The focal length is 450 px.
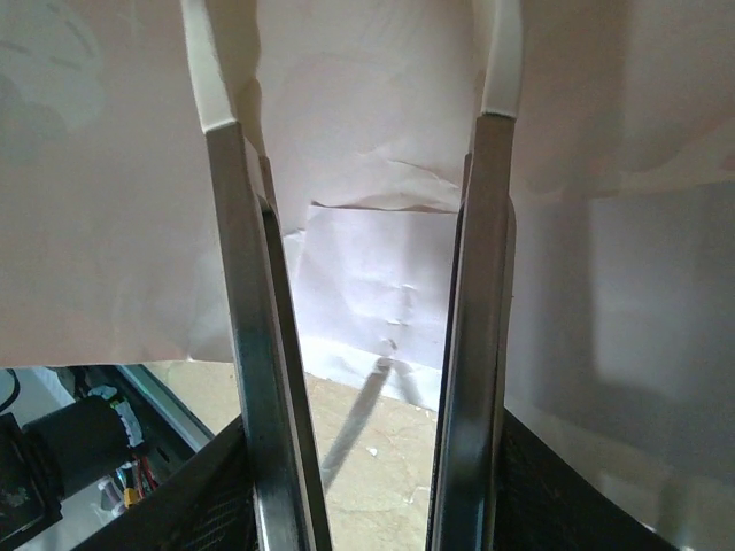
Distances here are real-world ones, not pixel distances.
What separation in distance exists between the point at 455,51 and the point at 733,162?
0.306 ft

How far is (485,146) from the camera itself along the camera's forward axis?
87 mm

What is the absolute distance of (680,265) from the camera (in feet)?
0.457

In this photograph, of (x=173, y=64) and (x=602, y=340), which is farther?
(x=173, y=64)

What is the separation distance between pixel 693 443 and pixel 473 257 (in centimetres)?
12.8

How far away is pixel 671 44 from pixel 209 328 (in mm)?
261

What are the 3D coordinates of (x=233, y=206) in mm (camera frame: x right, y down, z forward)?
(-25, -13, 86)

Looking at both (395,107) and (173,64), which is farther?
(173,64)

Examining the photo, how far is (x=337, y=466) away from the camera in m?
0.250

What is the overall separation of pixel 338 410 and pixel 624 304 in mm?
148

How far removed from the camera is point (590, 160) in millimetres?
146

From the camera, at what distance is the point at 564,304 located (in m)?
0.162

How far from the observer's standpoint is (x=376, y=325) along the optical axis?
21.0 centimetres

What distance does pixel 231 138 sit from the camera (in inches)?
3.50

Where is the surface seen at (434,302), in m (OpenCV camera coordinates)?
(0.028, 0.012, 0.190)

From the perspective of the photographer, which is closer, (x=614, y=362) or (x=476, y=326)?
(x=476, y=326)

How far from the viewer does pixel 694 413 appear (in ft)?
0.483

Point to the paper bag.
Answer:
[380,138]
